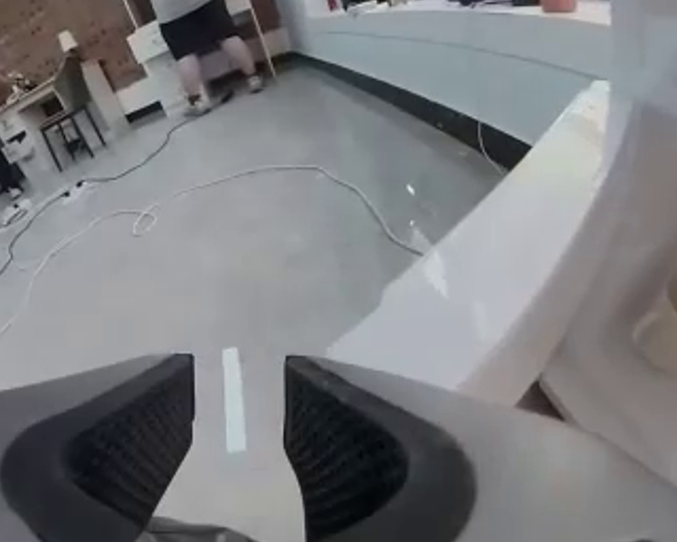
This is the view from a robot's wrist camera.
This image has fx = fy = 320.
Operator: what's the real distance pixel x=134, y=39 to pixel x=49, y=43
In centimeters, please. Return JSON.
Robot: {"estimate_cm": 136.8}
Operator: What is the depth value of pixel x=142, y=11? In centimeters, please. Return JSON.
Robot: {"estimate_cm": 185.2}
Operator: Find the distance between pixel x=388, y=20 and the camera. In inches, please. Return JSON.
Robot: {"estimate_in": 38.3}
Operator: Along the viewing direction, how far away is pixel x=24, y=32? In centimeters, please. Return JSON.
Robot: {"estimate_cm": 155.5}
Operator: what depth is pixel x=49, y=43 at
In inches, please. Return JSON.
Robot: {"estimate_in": 69.0}
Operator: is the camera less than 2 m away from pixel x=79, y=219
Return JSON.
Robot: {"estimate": true}
